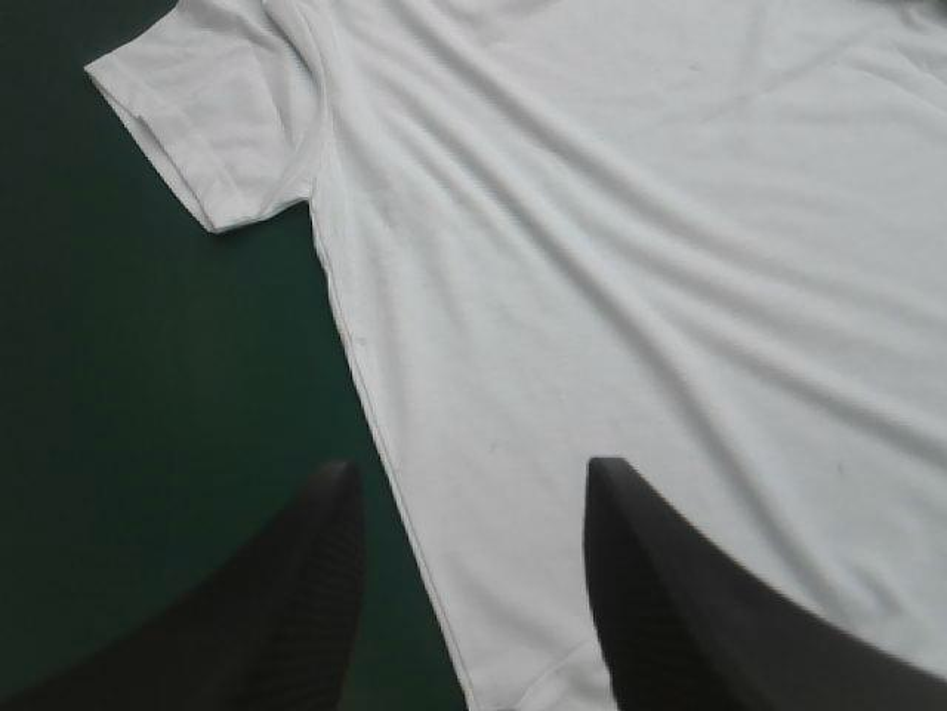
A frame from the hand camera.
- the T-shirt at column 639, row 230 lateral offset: 9.2 cm right
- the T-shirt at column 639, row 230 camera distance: 38.7 cm
